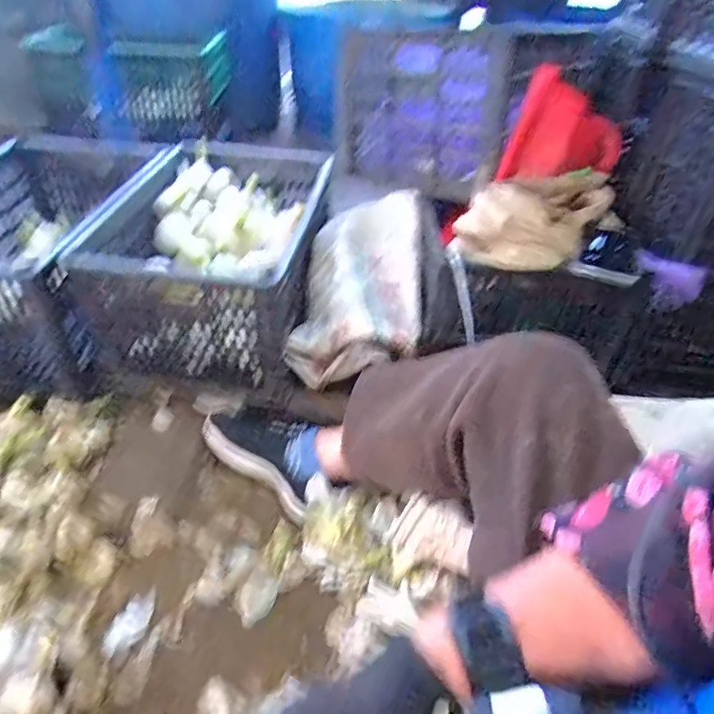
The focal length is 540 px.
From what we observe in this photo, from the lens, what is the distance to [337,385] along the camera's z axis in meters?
0.839

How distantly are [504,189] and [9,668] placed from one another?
0.779 metres

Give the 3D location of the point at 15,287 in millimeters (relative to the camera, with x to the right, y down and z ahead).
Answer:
(-453, -93, 716)

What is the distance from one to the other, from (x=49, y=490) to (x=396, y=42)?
784mm

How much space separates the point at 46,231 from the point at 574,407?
1.041 metres

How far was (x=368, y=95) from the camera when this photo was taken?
0.849 meters

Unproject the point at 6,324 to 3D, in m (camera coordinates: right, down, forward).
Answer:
(-0.486, -0.045, 0.749)

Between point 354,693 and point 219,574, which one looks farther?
point 219,574

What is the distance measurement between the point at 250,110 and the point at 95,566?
145.2 cm

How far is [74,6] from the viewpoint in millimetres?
1195

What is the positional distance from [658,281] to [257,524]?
2.138 ft

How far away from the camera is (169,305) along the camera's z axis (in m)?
0.747

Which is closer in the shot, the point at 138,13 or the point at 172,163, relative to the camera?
the point at 172,163

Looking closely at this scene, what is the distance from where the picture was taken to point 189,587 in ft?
2.192

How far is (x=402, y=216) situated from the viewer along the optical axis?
1002 millimetres

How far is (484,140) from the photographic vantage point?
78.8 centimetres

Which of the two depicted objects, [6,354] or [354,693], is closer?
[354,693]

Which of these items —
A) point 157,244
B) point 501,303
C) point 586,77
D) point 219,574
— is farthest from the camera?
point 586,77

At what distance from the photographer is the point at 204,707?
0.577 metres

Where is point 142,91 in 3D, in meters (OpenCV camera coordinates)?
(-0.544, -0.672, 1.370)

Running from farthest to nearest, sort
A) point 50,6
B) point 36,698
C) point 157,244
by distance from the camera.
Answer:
point 50,6
point 157,244
point 36,698

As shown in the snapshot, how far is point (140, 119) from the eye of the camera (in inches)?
55.14

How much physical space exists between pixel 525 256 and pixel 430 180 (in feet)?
0.847
